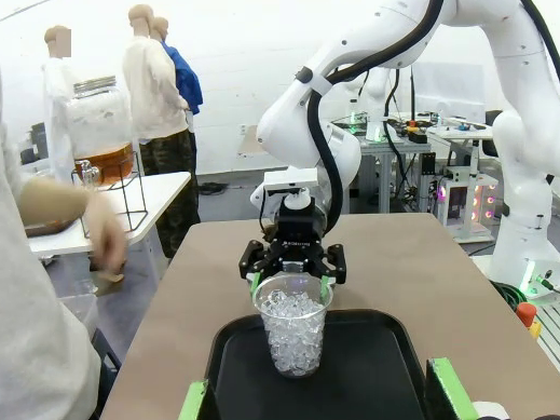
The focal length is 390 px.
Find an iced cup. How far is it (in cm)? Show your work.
Location: (290, 300)
Opposite edges: (278, 370), (297, 273)
Apparent span = sqrt((297 - 278)**2 + (370 - 273)**2) = 99 px
Real span ~ 12.1 cm
Distance = focal length * real span / apparent span = 390 * 12.1 / 99 = 47.7 cm
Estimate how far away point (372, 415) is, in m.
0.416
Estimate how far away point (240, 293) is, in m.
0.639
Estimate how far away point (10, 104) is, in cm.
308.0
